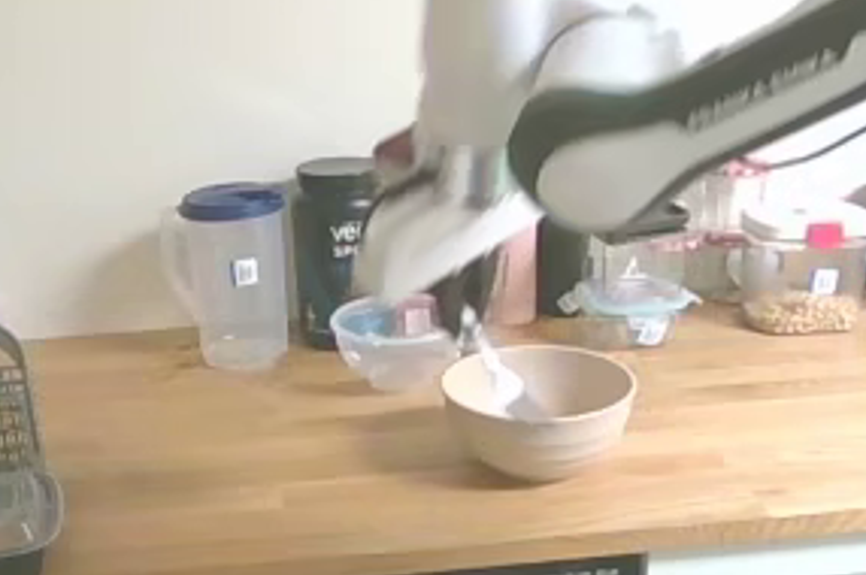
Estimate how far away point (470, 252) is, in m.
0.888
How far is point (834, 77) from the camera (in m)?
0.629
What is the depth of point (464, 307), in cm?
94.7
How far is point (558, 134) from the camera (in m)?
0.681
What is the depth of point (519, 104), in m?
0.768
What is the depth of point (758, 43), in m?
0.638
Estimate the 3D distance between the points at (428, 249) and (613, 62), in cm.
20.5
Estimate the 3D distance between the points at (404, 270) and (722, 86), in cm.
27.1
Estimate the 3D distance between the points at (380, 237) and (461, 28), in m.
0.159
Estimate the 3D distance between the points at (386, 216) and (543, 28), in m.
0.161
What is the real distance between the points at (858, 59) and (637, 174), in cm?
12.5
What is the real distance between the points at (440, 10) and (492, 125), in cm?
8.5
